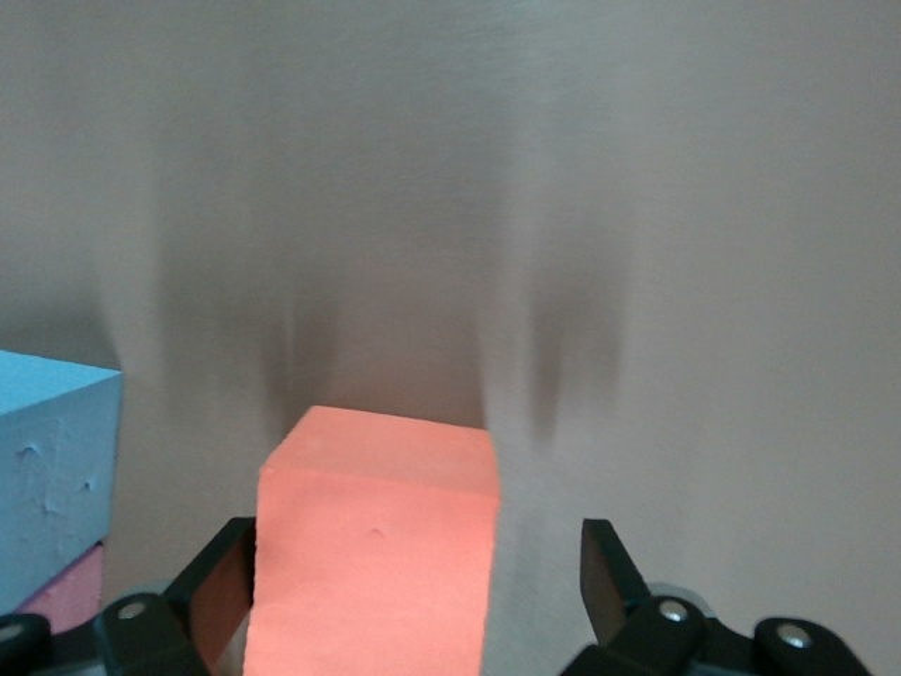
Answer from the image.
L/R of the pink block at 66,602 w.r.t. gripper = left
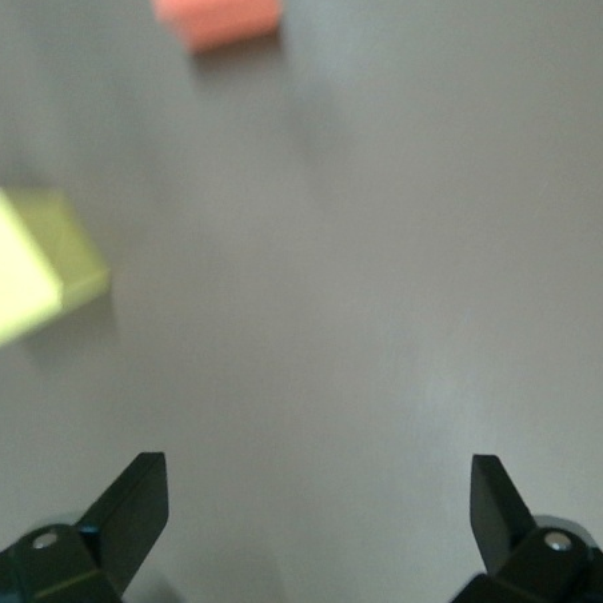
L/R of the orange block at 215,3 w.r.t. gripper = left
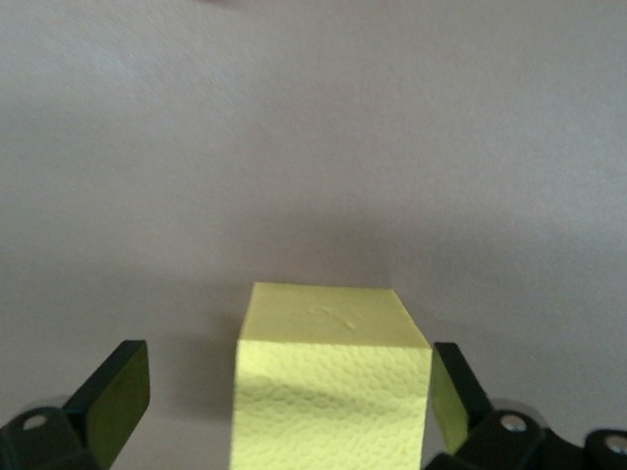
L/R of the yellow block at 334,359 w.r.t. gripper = right
